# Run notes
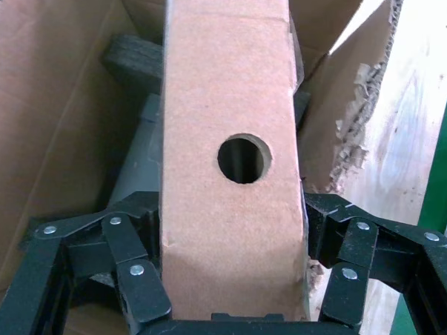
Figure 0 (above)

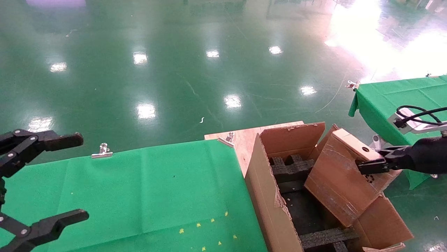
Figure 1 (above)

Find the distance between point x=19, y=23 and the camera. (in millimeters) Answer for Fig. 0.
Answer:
Along the camera's viewing axis, point x=19, y=23 is 273 millimeters out.
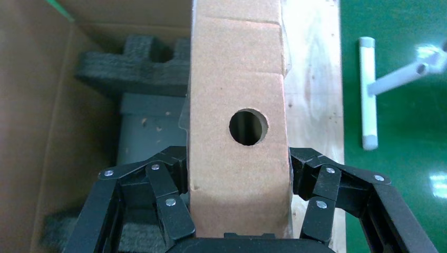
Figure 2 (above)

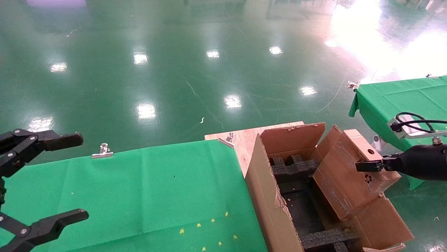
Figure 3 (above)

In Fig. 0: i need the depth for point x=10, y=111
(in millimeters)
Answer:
Measured from the camera, point x=10, y=111 is 298 millimeters away.
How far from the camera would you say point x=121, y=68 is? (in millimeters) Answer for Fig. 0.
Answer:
Point x=121, y=68 lies at roughly 407 millimeters from the camera.
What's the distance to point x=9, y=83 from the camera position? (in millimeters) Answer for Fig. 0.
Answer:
The depth of point x=9, y=83 is 285 millimeters.
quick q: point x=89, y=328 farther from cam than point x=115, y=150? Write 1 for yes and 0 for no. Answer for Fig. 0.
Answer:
0
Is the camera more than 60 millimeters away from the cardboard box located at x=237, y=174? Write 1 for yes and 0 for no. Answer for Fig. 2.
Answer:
1
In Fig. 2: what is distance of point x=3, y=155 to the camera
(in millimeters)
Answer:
Point x=3, y=155 appears at a camera distance of 271 millimeters.
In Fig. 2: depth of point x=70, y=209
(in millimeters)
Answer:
The distance from the camera to point x=70, y=209 is 375 millimeters.
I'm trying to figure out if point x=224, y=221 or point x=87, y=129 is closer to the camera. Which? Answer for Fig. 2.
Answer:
Of point x=224, y=221 and point x=87, y=129, the shallower in depth is point x=224, y=221.
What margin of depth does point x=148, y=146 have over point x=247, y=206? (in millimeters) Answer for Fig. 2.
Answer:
Compared with point x=247, y=206, point x=148, y=146 is farther from the lens by 334 millimeters.
